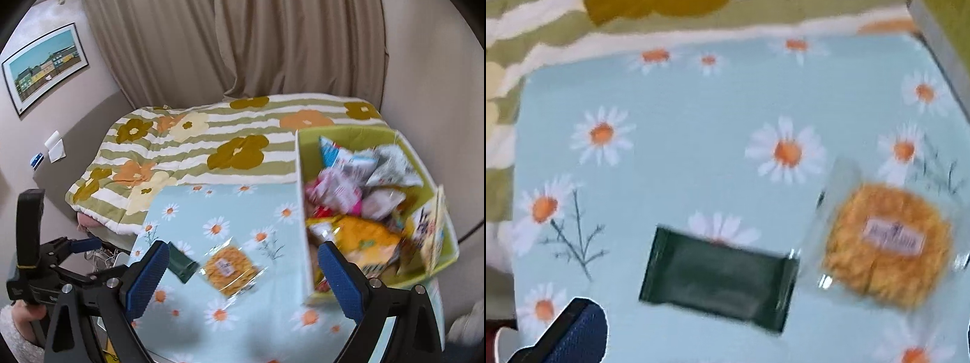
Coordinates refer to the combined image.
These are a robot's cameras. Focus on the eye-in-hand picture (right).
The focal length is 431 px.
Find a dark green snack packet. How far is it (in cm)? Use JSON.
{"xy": [720, 278], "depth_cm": 27.2}
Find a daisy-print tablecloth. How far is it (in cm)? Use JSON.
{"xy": [720, 104], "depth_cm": 34.2}
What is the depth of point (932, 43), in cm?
41.1
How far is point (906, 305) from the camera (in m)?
0.281
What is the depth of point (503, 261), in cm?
42.3
